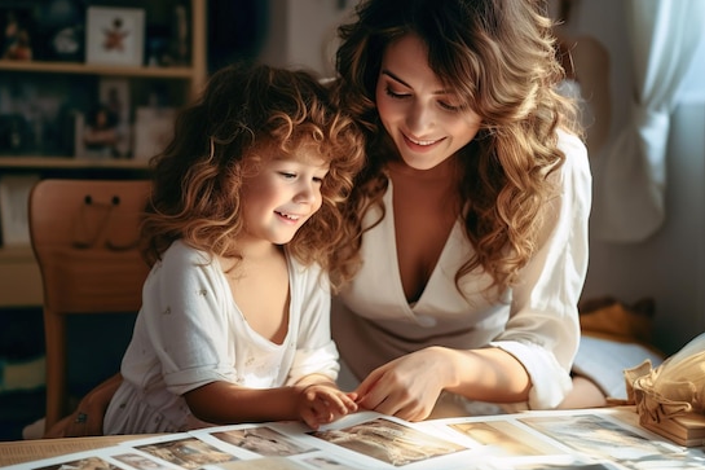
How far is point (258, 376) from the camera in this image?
1450 millimetres

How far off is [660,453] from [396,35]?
707mm

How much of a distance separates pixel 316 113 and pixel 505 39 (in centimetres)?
31

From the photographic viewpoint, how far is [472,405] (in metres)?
1.66

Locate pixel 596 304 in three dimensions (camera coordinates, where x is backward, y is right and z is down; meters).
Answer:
(-2.86, 0.75, 0.22)

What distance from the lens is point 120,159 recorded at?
3.49 metres

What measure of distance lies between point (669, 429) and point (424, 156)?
543mm

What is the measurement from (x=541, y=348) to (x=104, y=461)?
2.54 ft

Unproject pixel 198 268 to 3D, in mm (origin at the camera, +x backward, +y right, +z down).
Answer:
(-1363, -229, 50)

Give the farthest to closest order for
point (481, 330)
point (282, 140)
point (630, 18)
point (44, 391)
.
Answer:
point (44, 391) > point (630, 18) > point (481, 330) > point (282, 140)

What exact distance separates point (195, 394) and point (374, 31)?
2.01 ft

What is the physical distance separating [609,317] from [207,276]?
172 centimetres

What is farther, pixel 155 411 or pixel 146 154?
pixel 146 154

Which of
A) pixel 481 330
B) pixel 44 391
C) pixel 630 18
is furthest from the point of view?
pixel 44 391

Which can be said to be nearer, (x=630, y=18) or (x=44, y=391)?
(x=630, y=18)

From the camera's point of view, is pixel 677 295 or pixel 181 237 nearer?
pixel 181 237

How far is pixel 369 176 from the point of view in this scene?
1620 mm

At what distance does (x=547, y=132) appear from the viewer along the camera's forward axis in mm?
1554

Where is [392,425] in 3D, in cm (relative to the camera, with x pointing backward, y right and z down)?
(-117, 5, 24)

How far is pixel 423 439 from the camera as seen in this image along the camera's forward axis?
1117 mm

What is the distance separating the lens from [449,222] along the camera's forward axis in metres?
1.66

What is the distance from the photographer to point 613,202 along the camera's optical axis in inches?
113

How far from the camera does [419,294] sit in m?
1.69
